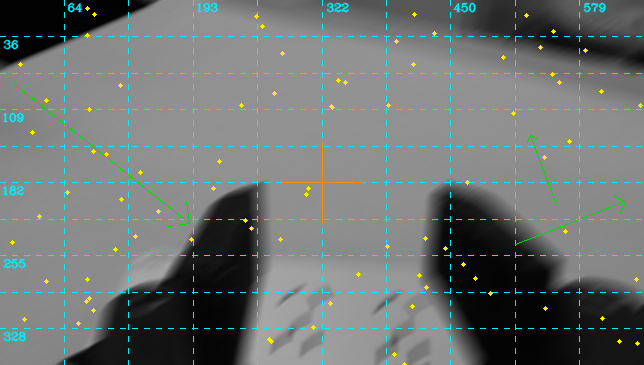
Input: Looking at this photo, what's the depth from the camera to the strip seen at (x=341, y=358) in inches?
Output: Around 7.0 in.
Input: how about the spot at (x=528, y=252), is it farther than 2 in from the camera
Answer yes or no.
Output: Yes.
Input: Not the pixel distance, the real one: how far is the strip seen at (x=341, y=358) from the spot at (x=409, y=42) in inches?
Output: Around 15.0 in.
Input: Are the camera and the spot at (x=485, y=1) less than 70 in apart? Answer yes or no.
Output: Yes.
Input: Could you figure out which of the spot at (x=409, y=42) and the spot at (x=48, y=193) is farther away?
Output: The spot at (x=409, y=42).
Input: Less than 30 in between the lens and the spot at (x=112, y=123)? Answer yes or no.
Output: Yes.
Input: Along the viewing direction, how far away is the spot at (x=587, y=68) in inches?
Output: Around 16.1 in.
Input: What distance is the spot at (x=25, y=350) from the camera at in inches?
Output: Around 8.5 in.
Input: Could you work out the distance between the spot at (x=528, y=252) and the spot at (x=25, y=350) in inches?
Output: Around 9.5 in.
